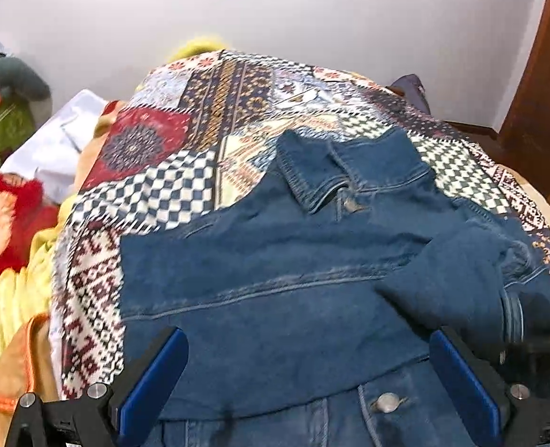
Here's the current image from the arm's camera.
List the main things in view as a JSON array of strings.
["denim garment", "patterned patchwork cloth", "gripper fingers", "bundled cloths", "wall"]

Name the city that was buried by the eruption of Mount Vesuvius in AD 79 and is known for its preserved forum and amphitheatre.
The city was Pompeii.

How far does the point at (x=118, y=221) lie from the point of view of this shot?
Approximately 32.9 cm.

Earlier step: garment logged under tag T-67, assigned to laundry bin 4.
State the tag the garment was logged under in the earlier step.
T-67

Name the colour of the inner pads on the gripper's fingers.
Blue

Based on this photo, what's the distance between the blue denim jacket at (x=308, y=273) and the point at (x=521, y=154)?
Approximately 223.3 cm.

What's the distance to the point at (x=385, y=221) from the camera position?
Approximately 30.0 cm.

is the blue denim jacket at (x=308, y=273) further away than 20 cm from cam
Yes.

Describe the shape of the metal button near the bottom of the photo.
The metal button is round.

